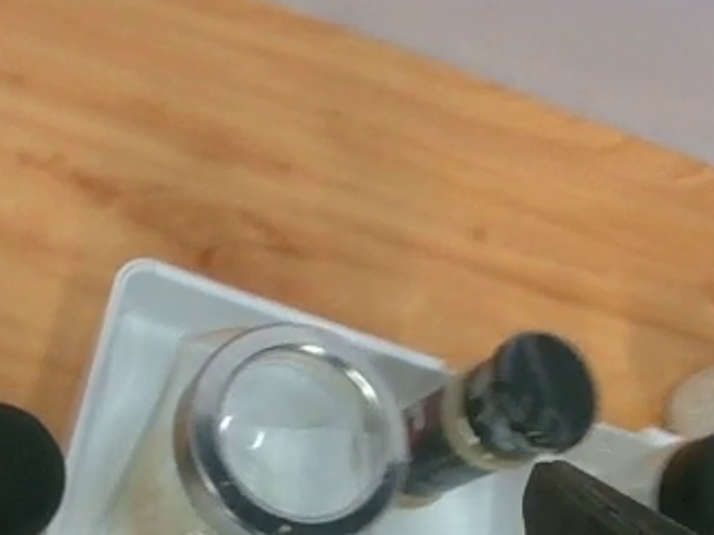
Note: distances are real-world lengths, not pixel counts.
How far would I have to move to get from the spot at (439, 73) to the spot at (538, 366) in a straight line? Around 9.6 inches.
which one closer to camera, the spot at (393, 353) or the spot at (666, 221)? Going with the spot at (393, 353).
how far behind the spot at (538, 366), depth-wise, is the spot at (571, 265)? That's about 7.2 inches.
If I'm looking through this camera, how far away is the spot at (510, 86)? The depth is 21.1 inches.
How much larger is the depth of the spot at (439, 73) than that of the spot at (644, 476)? The gap is 6.7 inches.
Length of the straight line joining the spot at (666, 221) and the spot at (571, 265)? My estimate is 3.1 inches.
